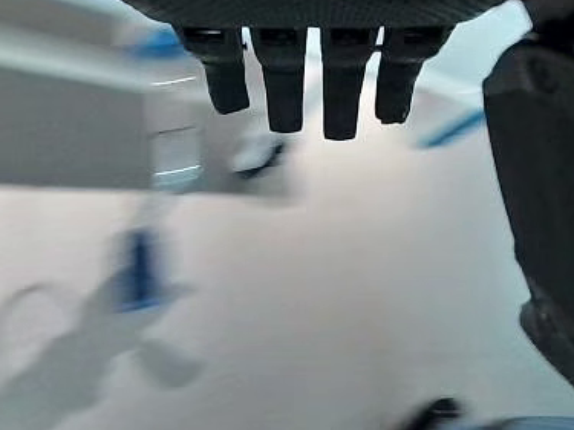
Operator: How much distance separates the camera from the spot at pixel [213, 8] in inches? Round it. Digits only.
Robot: 3
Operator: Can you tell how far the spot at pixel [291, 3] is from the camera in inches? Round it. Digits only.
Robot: 3
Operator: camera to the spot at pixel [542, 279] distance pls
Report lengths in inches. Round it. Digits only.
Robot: 3
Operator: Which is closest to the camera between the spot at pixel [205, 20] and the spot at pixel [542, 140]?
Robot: spot at pixel [542, 140]
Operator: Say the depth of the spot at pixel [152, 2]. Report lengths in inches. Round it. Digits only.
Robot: 3
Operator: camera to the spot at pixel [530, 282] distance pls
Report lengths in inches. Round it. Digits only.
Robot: 3
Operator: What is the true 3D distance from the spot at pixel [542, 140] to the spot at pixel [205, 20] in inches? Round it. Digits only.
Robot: 2
